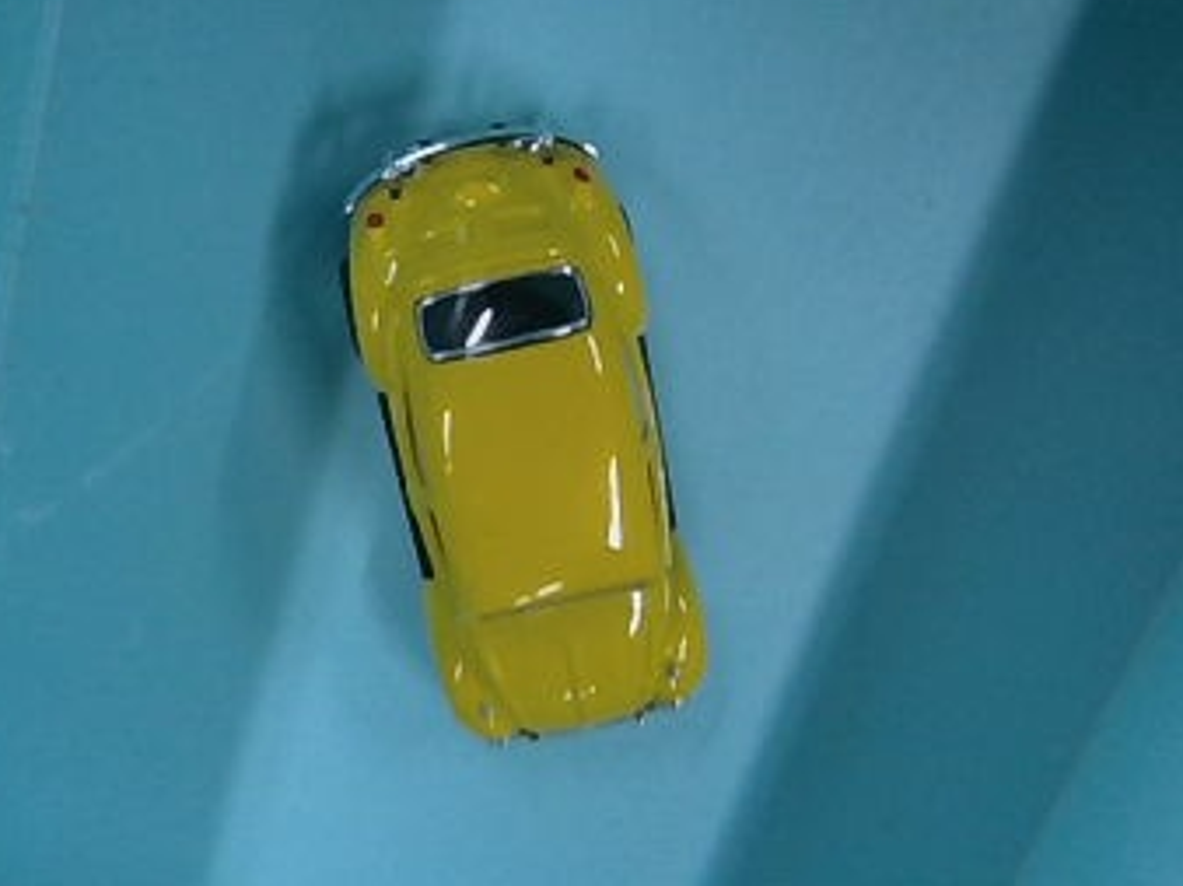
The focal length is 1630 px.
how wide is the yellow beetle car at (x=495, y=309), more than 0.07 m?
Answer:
No
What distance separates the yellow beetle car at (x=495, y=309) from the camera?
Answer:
About 0.245 m
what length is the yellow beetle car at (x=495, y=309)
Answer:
About 0.100 m
